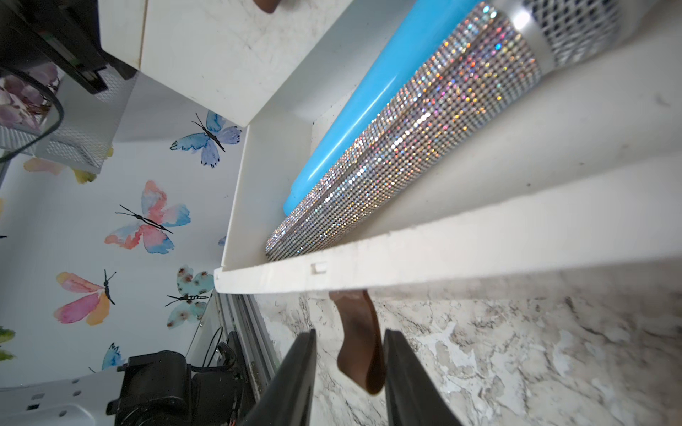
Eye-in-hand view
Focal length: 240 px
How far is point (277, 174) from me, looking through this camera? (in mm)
215 mm

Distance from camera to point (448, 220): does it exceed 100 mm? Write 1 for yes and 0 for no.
0

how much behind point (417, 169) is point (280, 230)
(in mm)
58 mm

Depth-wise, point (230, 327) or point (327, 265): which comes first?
Point (327, 265)

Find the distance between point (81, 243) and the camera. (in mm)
459 mm

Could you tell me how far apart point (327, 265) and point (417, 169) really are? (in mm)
64 mm

